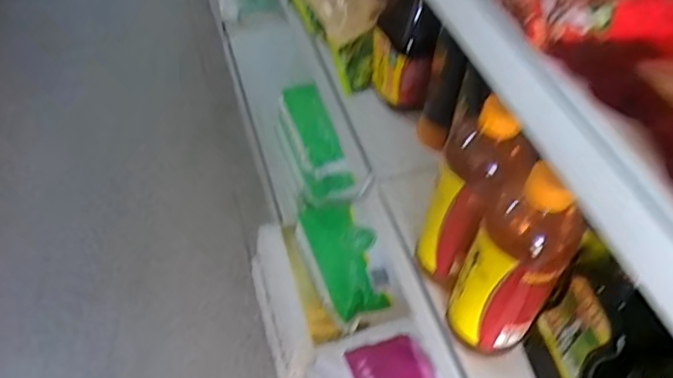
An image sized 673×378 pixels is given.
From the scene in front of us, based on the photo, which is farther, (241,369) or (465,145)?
(241,369)

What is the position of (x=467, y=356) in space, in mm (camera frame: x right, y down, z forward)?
(121, 155, 553)

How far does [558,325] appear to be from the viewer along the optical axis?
0.500m

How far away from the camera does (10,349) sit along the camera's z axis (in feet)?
3.761

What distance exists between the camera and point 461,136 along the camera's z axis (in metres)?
0.506

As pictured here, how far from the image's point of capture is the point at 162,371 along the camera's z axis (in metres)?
1.063

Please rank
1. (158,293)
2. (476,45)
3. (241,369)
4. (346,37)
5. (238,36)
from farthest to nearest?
(238,36)
(158,293)
(241,369)
(346,37)
(476,45)

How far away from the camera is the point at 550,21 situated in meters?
0.360

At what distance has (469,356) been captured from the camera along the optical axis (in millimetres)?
552

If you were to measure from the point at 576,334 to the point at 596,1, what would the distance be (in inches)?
10.10

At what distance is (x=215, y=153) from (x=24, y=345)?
581mm

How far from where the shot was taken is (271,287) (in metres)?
0.914

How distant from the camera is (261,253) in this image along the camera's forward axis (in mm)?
989

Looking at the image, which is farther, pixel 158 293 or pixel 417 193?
pixel 158 293

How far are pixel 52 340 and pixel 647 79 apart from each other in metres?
1.164

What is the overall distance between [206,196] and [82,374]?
0.434 metres

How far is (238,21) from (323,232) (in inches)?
36.70

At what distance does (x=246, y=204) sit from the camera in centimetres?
132.8

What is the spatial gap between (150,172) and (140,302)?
0.585 metres

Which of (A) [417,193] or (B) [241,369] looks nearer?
(A) [417,193]

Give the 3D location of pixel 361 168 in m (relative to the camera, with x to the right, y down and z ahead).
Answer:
(0.032, -0.026, 0.765)

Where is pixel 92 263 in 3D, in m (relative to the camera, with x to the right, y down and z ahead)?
(-0.506, 0.154, 1.235)

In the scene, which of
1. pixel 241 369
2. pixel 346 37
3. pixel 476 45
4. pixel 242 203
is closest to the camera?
pixel 476 45
